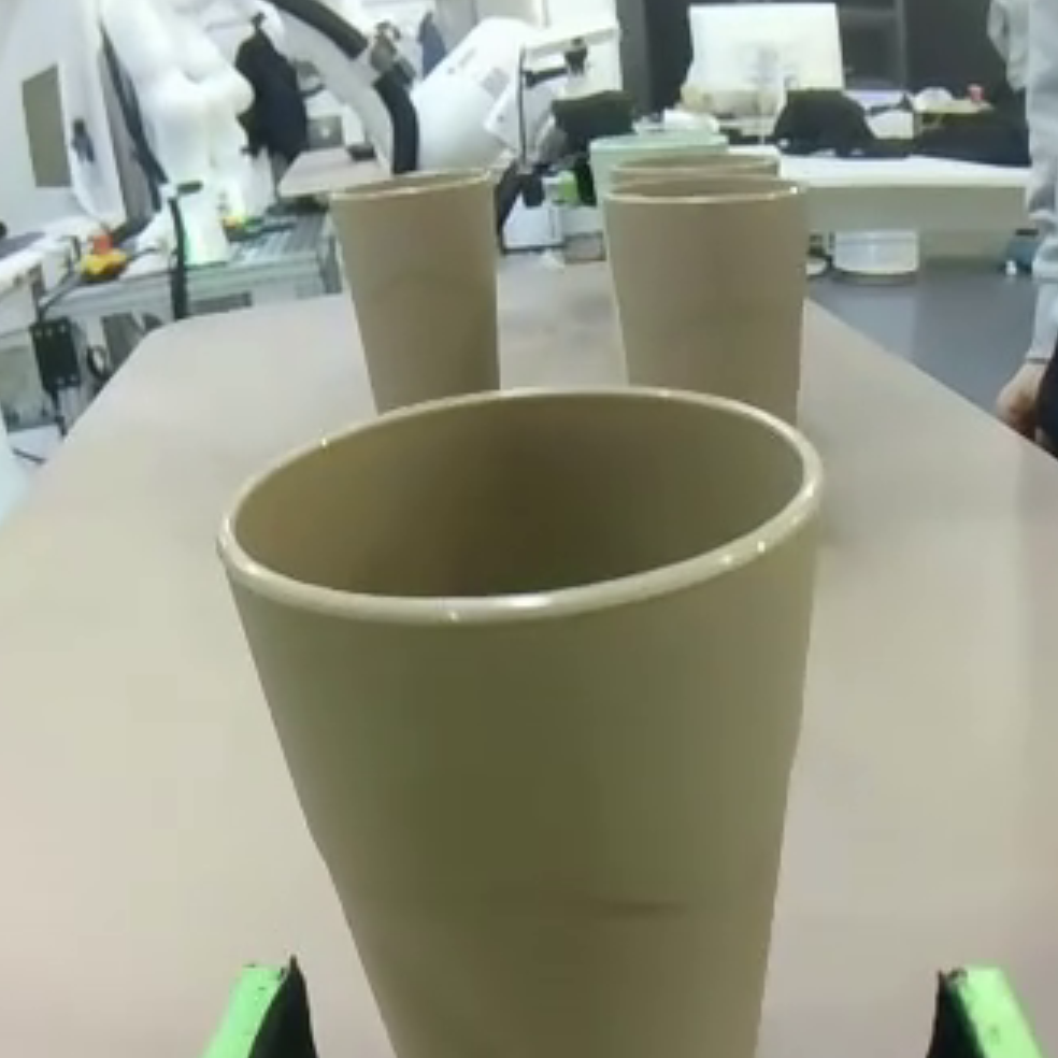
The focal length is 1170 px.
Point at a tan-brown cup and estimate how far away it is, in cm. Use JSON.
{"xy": [527, 604], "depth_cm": 13.4}
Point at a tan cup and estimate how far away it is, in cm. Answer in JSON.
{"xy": [414, 233], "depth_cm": 55.8}
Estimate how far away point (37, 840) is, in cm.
37.3
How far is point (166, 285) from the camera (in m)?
2.315
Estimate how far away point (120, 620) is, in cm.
52.3
